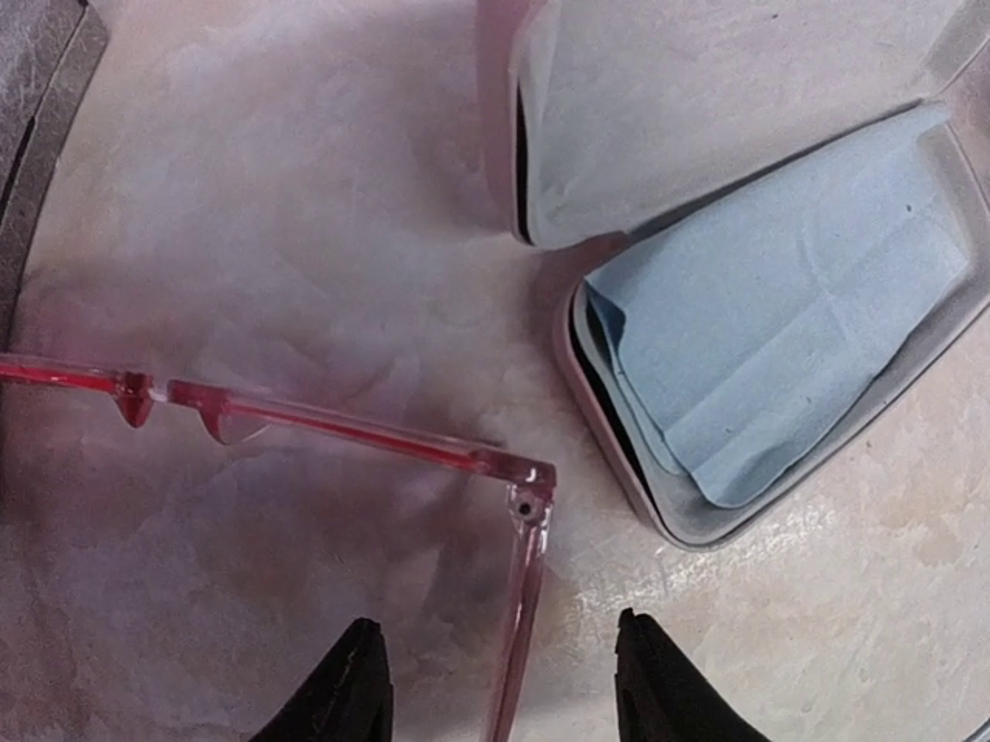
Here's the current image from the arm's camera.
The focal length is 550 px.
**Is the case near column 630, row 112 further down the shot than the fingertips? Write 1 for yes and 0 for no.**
0.

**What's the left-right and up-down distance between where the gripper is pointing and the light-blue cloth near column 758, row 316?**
6.4 centimeters to the right and 4.4 centimeters up.

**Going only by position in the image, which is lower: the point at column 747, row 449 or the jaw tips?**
The jaw tips.

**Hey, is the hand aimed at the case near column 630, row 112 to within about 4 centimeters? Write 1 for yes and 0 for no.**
0

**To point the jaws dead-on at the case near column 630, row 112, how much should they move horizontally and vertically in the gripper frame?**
2.4 centimeters to the right and 9.0 centimeters up.

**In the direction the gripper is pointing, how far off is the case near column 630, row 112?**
About 4.4 centimeters.

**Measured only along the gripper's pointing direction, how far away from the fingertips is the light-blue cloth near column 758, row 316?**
About 5.6 centimeters.

